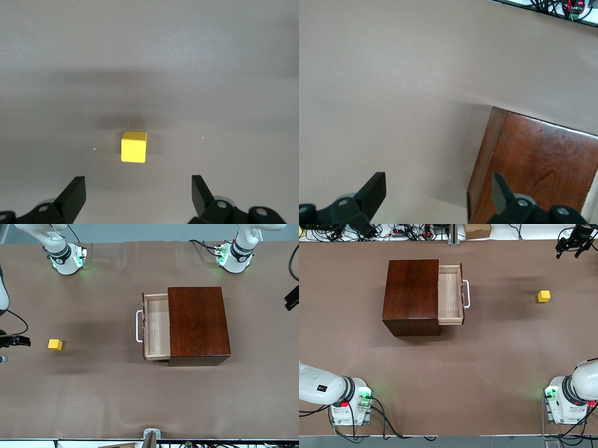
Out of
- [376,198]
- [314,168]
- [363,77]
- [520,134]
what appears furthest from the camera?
[314,168]

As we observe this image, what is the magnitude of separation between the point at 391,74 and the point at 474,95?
32.0 centimetres

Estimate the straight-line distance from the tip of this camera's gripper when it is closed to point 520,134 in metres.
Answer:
0.339

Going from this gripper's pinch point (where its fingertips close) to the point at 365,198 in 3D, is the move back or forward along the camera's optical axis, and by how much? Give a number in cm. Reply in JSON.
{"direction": "back", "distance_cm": 4.9}

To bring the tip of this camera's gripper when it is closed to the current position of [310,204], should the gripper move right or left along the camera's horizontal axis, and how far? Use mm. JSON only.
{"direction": "left", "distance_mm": 67}

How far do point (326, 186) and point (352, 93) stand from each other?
40.0cm

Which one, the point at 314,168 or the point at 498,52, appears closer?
the point at 498,52

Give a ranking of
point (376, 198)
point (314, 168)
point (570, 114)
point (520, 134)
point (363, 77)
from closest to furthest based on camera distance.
point (376, 198), point (520, 134), point (570, 114), point (363, 77), point (314, 168)

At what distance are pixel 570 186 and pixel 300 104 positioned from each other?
95.8 cm

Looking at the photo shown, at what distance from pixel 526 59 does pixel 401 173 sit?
627 millimetres

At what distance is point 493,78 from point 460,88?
12.1 centimetres

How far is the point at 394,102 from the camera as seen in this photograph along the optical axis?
0.683 m

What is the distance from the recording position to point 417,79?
66.9cm

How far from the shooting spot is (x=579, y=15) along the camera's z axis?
610 mm

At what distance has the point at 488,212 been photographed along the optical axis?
471 mm

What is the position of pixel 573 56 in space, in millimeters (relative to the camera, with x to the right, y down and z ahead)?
(430, -201, 622)

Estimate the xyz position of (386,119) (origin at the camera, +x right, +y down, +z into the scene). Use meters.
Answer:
(-0.242, 0.023, 0.692)

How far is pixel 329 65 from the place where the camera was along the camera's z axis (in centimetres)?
69.0

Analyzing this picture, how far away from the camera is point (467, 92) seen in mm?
660

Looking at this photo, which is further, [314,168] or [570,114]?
[314,168]

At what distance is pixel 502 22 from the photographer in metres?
0.630

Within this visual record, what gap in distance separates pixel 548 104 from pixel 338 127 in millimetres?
802

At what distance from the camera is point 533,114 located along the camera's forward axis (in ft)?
2.125

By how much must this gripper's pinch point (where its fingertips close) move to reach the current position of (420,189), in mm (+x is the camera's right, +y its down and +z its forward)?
(-106, 232, 541)

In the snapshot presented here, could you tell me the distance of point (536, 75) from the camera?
637mm

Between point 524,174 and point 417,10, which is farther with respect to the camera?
point 417,10

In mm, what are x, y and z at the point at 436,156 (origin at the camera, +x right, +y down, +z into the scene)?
(-53, 160, 689)
